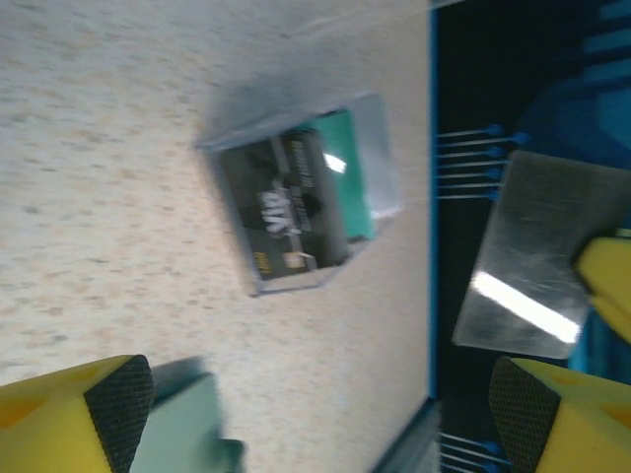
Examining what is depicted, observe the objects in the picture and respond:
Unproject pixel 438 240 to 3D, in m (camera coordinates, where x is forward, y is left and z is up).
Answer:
(0.692, -0.222, -0.009)

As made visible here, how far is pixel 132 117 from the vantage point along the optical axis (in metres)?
0.186

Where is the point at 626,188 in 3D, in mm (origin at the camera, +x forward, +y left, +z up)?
(151, -124, 19)

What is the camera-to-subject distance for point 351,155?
254mm

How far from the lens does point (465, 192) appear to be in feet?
2.191

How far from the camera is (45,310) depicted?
154 mm

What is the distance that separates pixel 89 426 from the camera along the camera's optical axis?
7.0cm

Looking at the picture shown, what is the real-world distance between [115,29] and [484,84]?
0.629 metres

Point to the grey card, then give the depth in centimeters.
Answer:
(532, 246), 15.8 centimeters

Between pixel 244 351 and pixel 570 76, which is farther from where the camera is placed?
pixel 570 76

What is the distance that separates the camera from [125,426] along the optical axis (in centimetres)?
8.2

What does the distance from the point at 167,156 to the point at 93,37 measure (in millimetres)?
61

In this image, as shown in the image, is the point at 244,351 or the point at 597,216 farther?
the point at 244,351

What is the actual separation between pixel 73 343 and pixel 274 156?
5.28 inches

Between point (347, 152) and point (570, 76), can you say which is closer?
point (347, 152)

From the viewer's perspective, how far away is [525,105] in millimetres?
616

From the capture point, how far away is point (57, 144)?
6.21 inches

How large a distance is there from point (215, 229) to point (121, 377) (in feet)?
0.515
